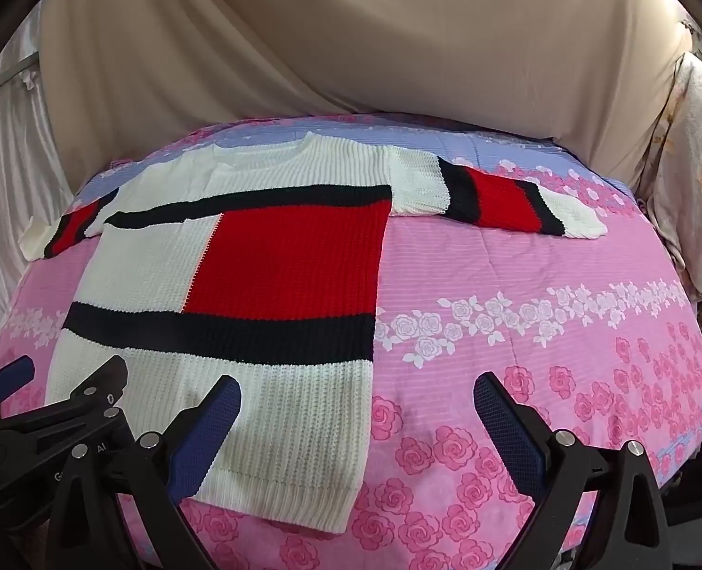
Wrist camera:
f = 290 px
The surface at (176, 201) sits 39 cm from the camera.
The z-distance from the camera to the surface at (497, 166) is 47 cm.
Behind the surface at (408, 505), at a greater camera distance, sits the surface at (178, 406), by 4 cm.
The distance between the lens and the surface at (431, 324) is 27 cm.
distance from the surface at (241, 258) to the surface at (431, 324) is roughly 22 cm
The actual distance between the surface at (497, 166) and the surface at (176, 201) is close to 56 cm.
